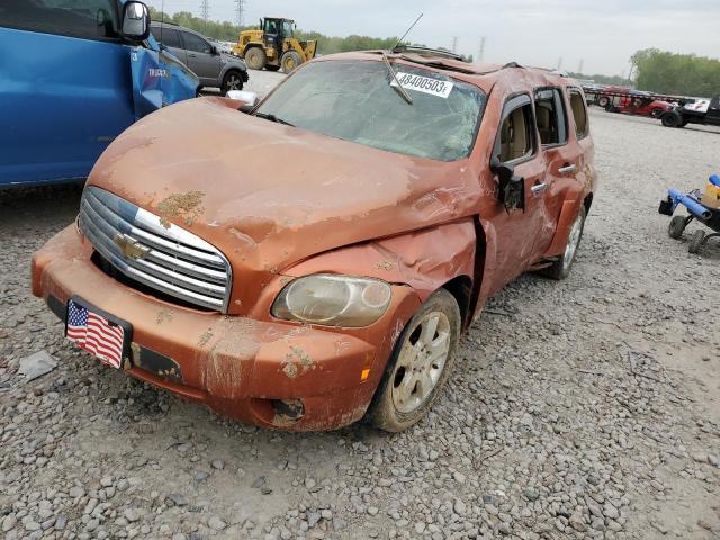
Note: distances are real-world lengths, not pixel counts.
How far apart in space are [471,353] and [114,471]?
215cm

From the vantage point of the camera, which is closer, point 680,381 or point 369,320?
point 369,320

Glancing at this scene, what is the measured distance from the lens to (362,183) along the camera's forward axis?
2408 millimetres

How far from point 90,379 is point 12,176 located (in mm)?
2061

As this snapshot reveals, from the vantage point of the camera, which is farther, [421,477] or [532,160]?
[532,160]

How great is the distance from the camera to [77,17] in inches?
163

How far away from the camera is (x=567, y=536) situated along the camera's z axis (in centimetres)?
227

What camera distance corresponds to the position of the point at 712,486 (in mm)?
2662

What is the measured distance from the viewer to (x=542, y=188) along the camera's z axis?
3.66m

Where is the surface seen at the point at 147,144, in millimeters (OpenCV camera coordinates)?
(-983, -582, 2602)

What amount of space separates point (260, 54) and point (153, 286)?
25903 millimetres

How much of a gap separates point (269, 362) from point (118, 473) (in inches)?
32.8

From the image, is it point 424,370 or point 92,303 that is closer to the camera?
point 92,303

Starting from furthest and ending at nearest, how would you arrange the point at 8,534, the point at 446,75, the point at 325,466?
the point at 446,75 > the point at 325,466 > the point at 8,534

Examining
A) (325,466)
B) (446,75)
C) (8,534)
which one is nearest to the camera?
(8,534)

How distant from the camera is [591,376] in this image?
3494 millimetres

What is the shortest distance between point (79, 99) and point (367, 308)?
10.8ft

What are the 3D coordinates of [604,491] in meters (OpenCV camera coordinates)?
(1.10, 1.00, 2.53)

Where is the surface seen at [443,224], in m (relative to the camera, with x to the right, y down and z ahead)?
(0.39, -0.21, 2.60)

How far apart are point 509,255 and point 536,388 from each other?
0.79 m

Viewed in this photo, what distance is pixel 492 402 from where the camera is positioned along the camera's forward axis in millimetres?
3066

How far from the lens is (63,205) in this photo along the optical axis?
16.5 ft

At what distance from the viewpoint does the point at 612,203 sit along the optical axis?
27.6ft
